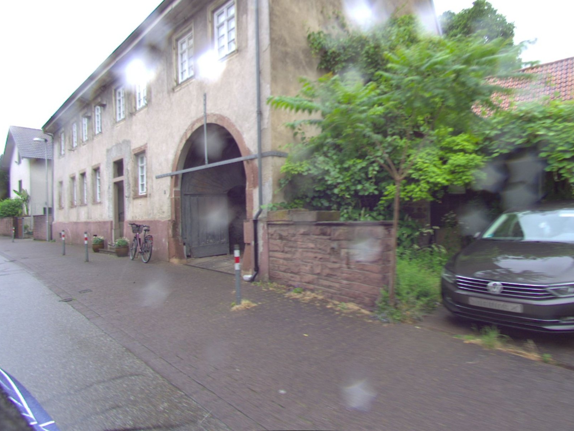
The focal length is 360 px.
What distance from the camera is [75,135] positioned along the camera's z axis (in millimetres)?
19402

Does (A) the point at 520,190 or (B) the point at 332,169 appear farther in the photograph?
(A) the point at 520,190

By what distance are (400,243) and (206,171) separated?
7764 millimetres

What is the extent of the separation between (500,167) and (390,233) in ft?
16.8

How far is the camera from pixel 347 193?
24.8ft

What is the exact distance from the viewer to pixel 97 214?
1597 cm

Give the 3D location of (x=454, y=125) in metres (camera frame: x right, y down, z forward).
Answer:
(3.38, -1.76, 7.08)

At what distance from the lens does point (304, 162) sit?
7.30 meters

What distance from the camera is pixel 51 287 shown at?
770cm

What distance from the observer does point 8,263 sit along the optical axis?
12476mm

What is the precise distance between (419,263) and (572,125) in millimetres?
3694

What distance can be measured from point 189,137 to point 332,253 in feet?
20.1

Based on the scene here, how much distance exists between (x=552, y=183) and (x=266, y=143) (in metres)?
6.96

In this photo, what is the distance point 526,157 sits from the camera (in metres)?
7.08

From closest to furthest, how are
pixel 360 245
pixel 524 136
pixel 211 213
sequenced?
pixel 360 245, pixel 524 136, pixel 211 213

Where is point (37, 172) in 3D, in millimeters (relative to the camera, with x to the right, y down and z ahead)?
(-21256, -3575, 31400)

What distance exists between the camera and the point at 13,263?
1222 centimetres

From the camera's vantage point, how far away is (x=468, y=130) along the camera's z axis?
25.0ft

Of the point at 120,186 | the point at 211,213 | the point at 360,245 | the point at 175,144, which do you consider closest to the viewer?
the point at 360,245

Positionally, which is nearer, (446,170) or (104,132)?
(446,170)

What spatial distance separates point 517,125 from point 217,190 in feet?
26.5

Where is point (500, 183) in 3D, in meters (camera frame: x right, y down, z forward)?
(5.07, -0.74, 8.30)

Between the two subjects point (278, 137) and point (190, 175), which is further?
point (190, 175)
